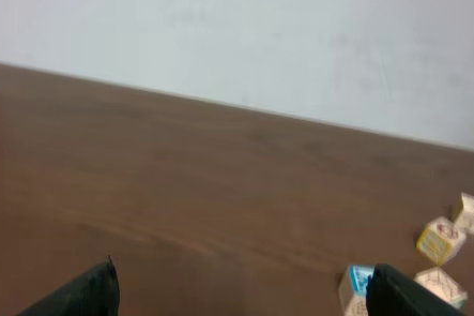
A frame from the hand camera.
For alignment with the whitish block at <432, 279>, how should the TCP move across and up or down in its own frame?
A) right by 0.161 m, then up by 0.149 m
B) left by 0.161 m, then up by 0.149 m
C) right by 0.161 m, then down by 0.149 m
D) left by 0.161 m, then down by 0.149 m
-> C)
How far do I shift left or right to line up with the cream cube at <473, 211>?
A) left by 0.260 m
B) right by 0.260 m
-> B)
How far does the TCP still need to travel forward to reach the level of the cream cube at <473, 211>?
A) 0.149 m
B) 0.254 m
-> B)
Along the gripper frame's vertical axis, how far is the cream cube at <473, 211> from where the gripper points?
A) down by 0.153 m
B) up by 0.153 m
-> A)
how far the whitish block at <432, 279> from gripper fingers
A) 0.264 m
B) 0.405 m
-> A)
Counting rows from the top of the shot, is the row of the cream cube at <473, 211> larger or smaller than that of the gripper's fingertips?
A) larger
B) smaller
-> B)
